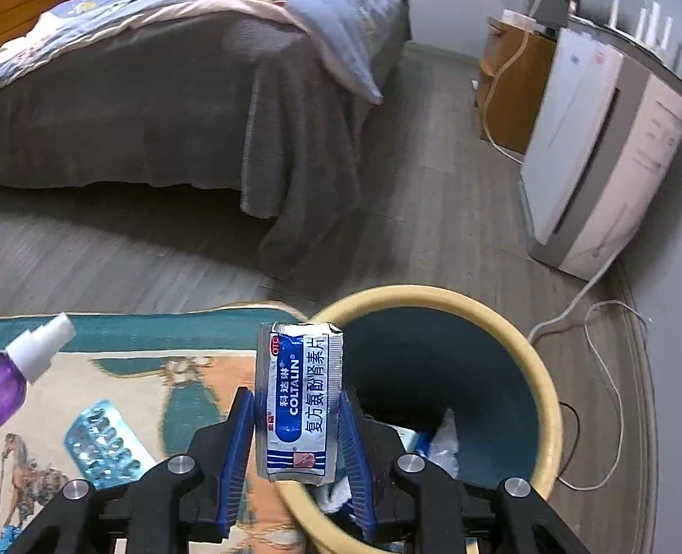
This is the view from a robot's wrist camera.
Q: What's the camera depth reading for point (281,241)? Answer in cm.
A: approximately 65.8 centimeters
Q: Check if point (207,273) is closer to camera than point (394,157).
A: yes
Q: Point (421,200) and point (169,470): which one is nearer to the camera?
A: point (169,470)
